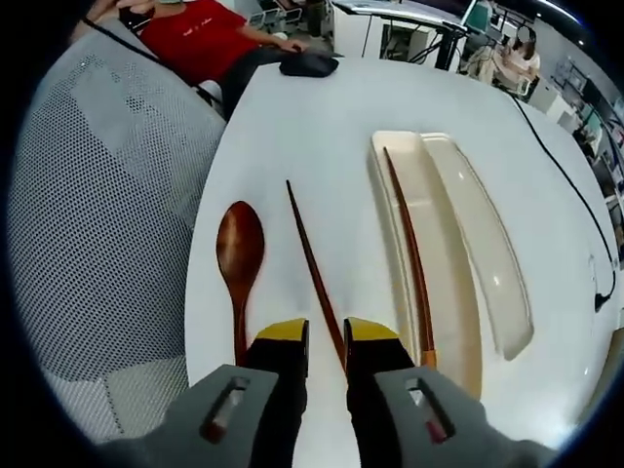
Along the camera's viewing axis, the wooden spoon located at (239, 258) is 13.6 centimetres out.
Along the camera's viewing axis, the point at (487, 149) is 18.6 centimetres out.
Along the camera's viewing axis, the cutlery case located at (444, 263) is 13.3 centimetres out.
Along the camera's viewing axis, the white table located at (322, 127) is 20.2 centimetres out.
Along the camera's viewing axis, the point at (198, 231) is 16.0 centimetres out.
